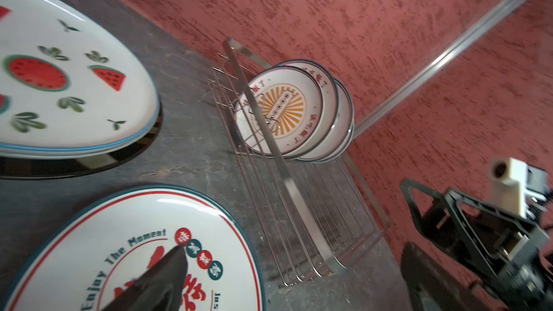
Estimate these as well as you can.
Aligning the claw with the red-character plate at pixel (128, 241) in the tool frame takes 0.146 metres to the left and 0.080 metres down.
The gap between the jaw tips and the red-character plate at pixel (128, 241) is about 0.181 metres.
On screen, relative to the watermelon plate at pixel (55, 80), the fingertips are lower.
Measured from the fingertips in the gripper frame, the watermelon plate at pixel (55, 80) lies 0.227 metres to the left, 0.036 metres up and 0.147 metres forward.
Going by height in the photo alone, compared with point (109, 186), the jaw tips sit lower.
